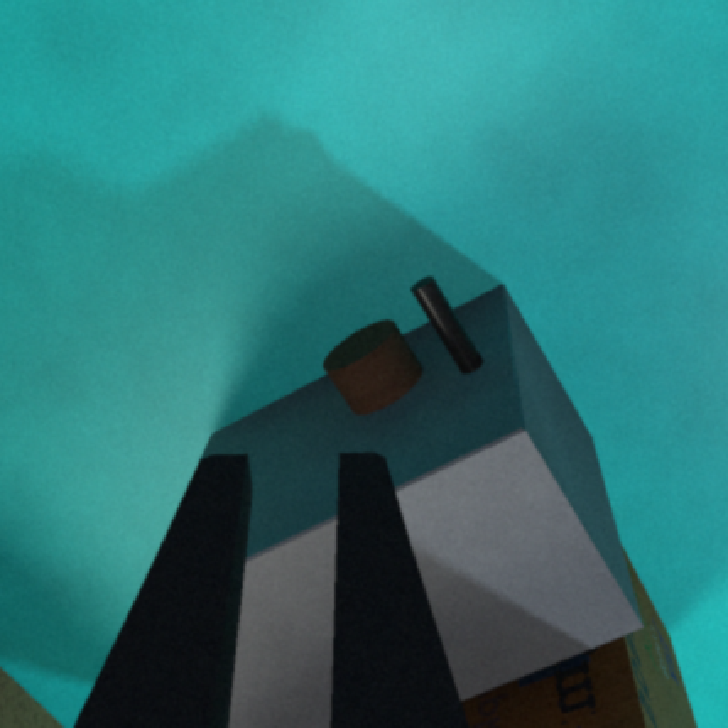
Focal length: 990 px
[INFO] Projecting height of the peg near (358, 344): 11 mm
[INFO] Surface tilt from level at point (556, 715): 90°
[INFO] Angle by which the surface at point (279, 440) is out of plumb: 0°
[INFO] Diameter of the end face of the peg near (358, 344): 17 mm
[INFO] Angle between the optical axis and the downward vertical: 26°
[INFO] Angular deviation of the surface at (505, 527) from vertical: 90°
